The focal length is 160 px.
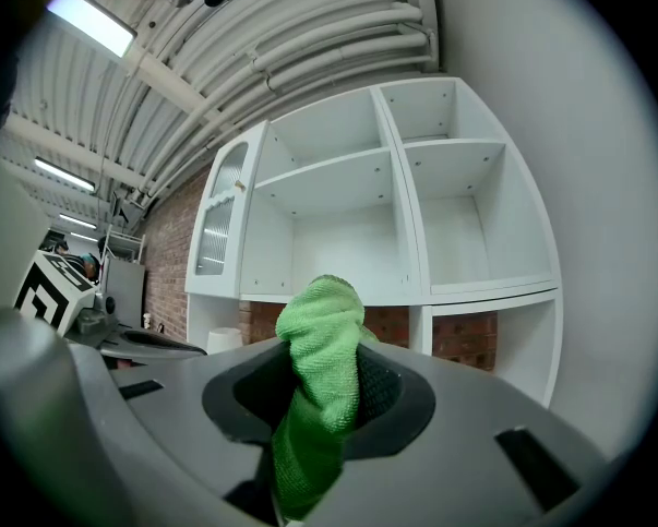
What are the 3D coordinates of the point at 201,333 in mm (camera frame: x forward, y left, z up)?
(504, 483, -271)

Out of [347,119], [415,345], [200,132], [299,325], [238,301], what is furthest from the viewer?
[200,132]

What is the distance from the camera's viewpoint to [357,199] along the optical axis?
20.16 inches

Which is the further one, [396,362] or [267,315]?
[267,315]

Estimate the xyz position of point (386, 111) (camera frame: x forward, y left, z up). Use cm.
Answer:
(33.1, -15.8, 40.2)

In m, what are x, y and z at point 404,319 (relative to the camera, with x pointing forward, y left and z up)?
(0.516, -0.253, -0.188)

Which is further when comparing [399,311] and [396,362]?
[399,311]

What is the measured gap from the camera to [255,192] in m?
0.45

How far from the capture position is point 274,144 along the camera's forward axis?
53.6cm

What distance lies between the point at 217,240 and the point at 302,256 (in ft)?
1.00

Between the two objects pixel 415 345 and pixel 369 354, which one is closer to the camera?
pixel 369 354

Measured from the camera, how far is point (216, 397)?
39 mm

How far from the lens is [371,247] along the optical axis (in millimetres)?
536

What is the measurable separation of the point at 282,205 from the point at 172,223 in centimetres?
183.6

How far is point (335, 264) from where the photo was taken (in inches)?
22.48

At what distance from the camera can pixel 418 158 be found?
1.058 feet

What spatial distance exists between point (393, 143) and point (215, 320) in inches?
32.87

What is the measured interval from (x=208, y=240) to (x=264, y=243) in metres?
0.20

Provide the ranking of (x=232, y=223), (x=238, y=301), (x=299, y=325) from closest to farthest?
1. (x=299, y=325)
2. (x=232, y=223)
3. (x=238, y=301)

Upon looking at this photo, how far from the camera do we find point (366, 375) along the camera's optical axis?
81 millimetres

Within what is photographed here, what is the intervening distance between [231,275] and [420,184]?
1.902ft

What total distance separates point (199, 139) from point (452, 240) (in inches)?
77.40

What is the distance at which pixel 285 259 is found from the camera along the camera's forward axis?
0.59 meters
